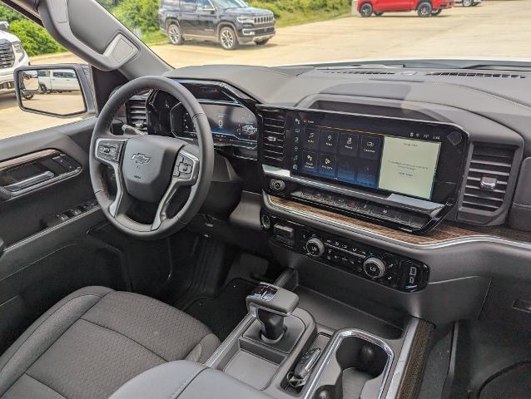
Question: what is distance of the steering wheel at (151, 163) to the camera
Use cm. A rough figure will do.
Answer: 134 cm

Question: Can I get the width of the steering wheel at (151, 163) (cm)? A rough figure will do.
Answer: 34 cm

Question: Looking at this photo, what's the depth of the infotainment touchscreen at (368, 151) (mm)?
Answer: 1267 mm

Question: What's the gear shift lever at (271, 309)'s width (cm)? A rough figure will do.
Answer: 9 cm

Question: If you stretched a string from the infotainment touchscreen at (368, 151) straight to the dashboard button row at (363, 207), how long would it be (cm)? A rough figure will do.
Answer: 12 cm

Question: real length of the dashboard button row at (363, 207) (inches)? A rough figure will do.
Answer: 11 in

